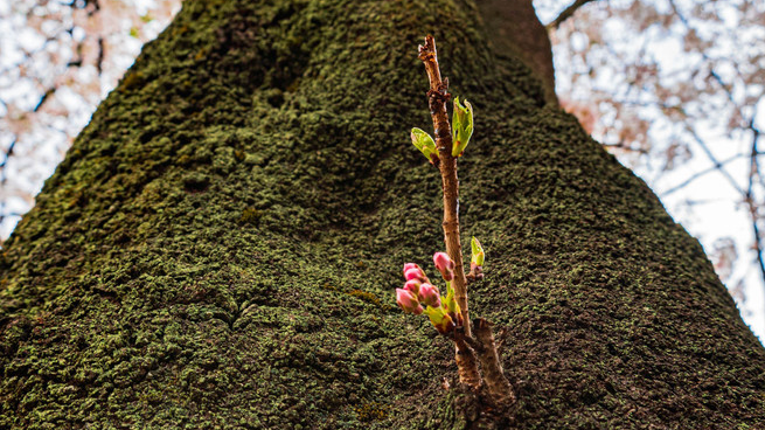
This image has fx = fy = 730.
### What is the depth value of the brown stem at (450, 201) (mm)?
235

### If I drew a straight line from the brown stem at (450, 201) to the small twig sprout at (452, 257), how long would it be (mm)?
19

### What's the biggest dimension of the small twig sprout (mm)?
122

### How long does the brown stem at (450, 201) measure from end to end (mm)?
113

### Let me know the depth of the small twig sprout. (Unit: mm)
242

